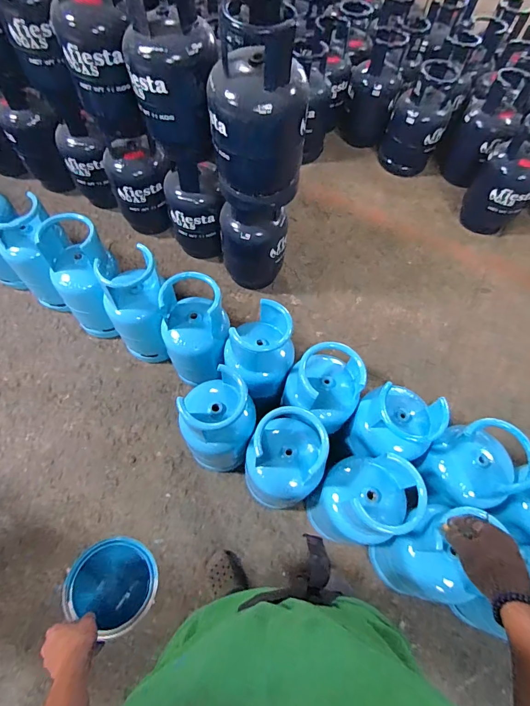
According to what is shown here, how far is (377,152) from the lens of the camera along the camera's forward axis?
7.583 feet

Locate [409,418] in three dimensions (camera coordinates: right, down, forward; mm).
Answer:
(457, 206, 1160)

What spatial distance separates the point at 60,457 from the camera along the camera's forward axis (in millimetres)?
1467

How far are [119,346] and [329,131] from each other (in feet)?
6.213

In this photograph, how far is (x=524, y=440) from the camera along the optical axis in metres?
1.044

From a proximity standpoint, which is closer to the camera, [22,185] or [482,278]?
[482,278]

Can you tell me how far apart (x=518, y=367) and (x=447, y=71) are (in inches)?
62.19

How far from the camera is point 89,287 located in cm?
145.6

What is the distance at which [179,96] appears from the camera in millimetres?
1245

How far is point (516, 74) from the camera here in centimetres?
194.1

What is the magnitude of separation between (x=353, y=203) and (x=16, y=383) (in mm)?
2013

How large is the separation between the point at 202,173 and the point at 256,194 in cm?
37.4

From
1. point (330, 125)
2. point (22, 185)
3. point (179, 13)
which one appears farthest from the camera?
point (330, 125)

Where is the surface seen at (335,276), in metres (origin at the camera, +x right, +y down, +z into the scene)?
(0.370, -0.399, 1.921)

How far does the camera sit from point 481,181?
6.381ft

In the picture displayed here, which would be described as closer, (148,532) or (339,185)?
(148,532)

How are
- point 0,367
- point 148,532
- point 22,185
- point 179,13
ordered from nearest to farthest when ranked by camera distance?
point 179,13 → point 148,532 → point 0,367 → point 22,185

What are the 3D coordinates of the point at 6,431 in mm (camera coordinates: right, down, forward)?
(-1062, 322, 1505)

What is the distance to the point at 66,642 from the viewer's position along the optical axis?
0.597 meters

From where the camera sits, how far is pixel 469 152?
2.137m

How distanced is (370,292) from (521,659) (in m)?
1.628

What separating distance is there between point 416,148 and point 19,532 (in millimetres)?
2757
